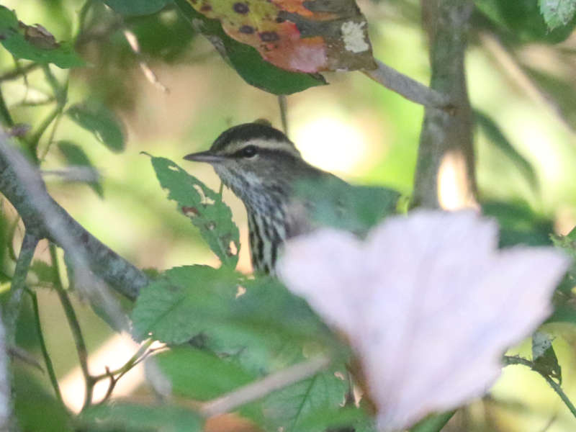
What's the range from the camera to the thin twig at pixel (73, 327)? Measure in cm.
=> About 29.6 centimetres.
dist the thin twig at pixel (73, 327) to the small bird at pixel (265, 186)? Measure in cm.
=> About 10.9 centimetres.
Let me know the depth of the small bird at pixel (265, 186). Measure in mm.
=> About 391 millimetres.
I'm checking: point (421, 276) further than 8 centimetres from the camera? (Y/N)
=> Y.
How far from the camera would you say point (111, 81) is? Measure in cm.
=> About 38.8 centimetres.
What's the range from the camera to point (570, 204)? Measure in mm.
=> About 406 millimetres.
